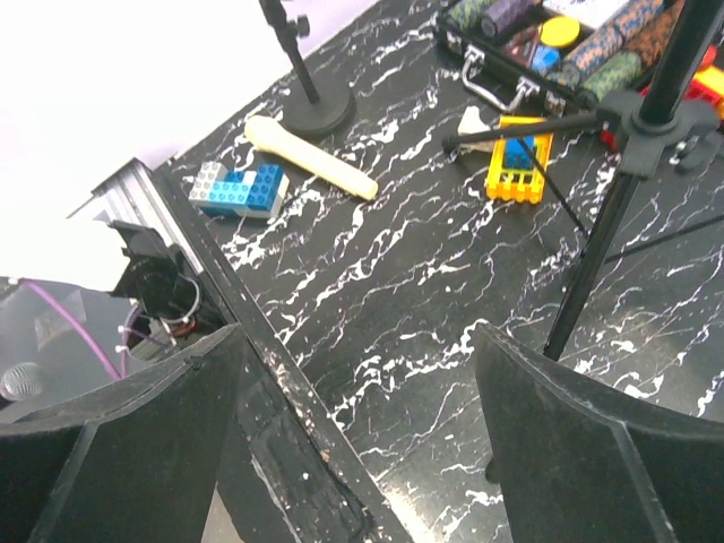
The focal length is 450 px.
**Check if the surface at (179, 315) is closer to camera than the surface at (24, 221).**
No

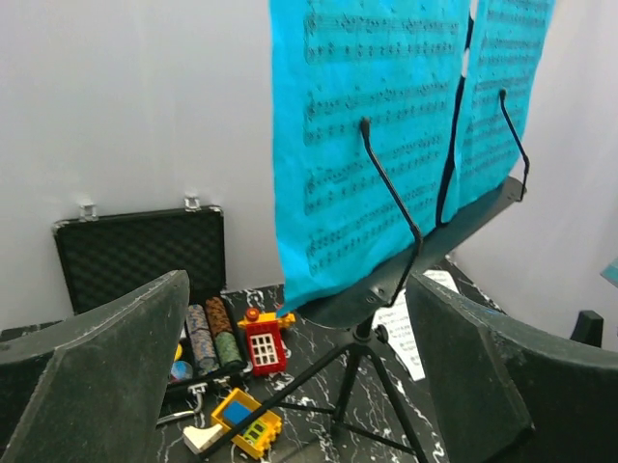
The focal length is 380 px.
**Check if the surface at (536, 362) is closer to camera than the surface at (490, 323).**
Yes

